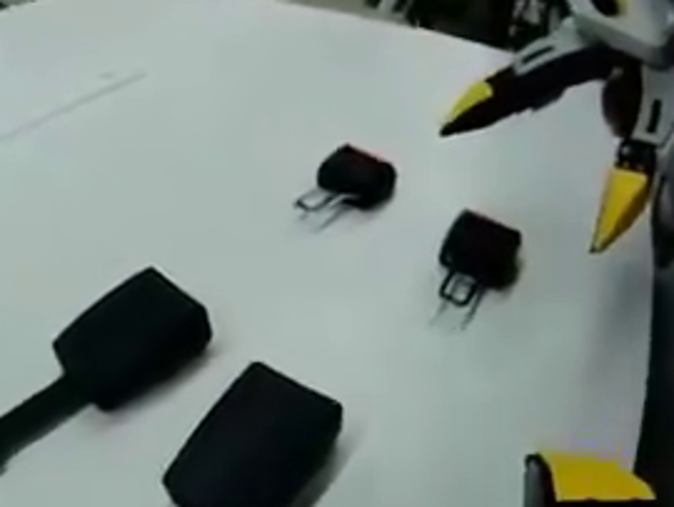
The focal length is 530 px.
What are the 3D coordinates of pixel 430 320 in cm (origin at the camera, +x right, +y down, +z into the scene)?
(5.7, 4.1, 31.5)

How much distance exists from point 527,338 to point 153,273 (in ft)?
0.738

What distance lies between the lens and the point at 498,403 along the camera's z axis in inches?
10.73

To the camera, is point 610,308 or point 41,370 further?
point 610,308

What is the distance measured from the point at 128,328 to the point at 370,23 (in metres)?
0.720

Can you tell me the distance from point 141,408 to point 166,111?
34.6cm

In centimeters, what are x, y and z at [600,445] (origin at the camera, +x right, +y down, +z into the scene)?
(14.8, 10.6, 25.3)

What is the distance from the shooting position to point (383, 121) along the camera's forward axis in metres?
0.520

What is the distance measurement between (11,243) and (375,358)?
259 millimetres

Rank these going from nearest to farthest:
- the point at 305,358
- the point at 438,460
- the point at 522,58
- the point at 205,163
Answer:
the point at 438,460, the point at 305,358, the point at 522,58, the point at 205,163

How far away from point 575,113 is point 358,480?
0.545 meters

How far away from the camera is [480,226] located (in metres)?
0.348

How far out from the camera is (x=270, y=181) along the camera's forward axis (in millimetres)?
416

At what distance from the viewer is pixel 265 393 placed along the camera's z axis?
0.225 meters

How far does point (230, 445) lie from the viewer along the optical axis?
0.205 meters

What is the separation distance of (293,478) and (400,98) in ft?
1.512

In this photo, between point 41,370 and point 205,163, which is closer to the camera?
point 41,370

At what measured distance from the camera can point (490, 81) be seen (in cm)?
32.5

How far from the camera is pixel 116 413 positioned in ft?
0.785

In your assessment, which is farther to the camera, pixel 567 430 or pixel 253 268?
pixel 253 268

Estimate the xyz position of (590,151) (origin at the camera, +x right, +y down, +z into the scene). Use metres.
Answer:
(0.282, -0.103, 0.528)

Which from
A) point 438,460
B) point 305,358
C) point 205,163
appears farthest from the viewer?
point 205,163

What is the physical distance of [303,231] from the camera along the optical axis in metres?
0.369
